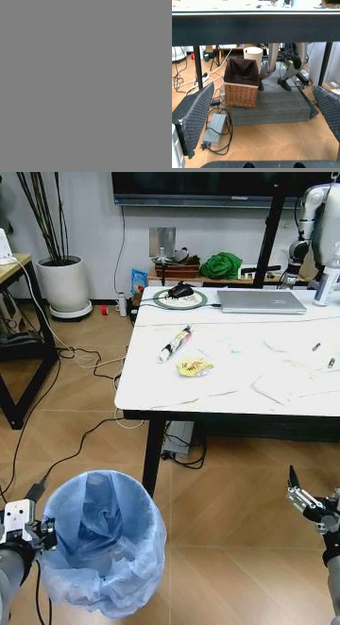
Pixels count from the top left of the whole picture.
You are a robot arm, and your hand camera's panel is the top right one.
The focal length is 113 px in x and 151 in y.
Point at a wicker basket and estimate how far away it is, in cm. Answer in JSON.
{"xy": [242, 86], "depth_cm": 99.6}
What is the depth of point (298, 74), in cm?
153.0
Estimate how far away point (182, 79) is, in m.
1.746
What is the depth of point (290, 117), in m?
1.098
